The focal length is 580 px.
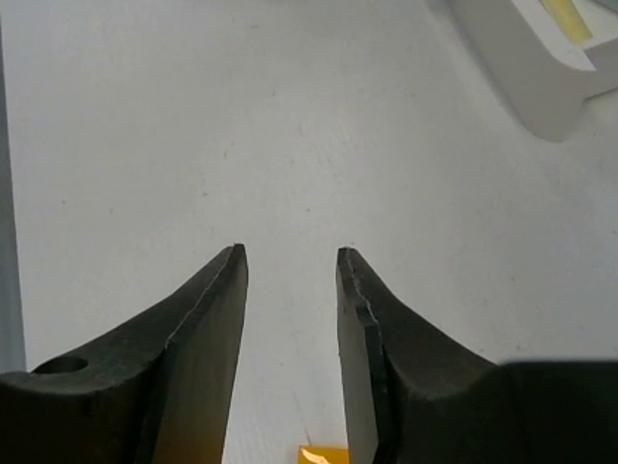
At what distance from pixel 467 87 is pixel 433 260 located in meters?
0.13

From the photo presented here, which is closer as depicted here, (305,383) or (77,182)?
(305,383)

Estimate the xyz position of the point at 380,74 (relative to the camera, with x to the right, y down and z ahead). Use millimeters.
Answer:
(51, -113, 409)

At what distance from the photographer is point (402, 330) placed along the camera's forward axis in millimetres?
93

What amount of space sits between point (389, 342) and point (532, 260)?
28.3 cm

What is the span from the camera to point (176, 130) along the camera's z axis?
41.5cm

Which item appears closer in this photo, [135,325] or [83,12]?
[135,325]

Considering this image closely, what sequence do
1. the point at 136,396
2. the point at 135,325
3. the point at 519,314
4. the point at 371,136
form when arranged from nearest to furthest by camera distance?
the point at 136,396, the point at 135,325, the point at 519,314, the point at 371,136

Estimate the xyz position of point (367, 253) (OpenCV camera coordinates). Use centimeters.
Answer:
(3.6, 1.3, 36.0)

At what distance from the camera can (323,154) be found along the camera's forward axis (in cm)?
39.1

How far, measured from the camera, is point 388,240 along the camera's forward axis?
0.36m

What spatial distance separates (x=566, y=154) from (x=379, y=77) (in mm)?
137

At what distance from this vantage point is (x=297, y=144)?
396 mm

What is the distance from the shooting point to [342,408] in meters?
0.33

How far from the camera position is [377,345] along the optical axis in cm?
8.6

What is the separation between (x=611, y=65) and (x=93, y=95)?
0.36 m

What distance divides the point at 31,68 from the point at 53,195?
12.4 centimetres

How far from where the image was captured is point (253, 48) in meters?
0.43

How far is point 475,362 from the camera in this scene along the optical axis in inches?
3.14

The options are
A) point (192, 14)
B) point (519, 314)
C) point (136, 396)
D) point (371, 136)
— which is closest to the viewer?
point (136, 396)

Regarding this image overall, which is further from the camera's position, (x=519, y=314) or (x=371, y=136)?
(x=371, y=136)

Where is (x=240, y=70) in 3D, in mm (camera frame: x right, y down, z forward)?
(-51, -121, 427)

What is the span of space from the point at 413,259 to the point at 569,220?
0.322 feet
